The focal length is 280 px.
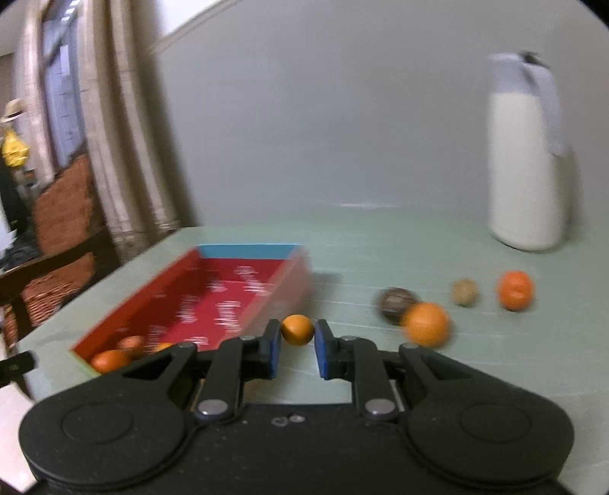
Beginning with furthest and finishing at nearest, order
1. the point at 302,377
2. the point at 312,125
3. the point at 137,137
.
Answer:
the point at 137,137 > the point at 312,125 > the point at 302,377

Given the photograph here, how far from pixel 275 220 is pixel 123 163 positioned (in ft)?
1.485

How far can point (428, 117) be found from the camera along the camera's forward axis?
379 millimetres

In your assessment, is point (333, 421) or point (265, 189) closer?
point (333, 421)

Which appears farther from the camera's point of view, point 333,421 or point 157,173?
point 157,173

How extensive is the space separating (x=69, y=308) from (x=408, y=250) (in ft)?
1.923

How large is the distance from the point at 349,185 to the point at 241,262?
26.4 centimetres

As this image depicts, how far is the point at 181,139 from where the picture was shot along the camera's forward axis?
0.646 meters

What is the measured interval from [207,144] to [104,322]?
509 millimetres

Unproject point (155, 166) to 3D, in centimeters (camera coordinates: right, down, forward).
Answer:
(-37.7, -24.6, 65.6)

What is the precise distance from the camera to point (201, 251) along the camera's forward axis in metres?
0.376

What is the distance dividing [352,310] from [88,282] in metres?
0.843

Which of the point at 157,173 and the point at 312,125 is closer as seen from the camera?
the point at 312,125

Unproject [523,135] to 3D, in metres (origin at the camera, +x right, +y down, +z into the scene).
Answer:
(0.263, -0.144, 0.226)

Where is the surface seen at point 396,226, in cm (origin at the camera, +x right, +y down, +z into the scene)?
(16.1, -5.3, 43.9)

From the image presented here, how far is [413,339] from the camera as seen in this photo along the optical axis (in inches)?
8.04

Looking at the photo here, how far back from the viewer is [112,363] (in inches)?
8.23

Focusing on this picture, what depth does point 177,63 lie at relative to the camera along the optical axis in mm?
540

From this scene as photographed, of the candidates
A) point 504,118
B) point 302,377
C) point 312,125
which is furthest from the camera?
point 312,125

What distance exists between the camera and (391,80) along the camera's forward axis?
377mm

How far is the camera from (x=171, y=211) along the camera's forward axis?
715 mm

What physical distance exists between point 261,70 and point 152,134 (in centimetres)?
36.2

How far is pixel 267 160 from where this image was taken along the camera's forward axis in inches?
22.16
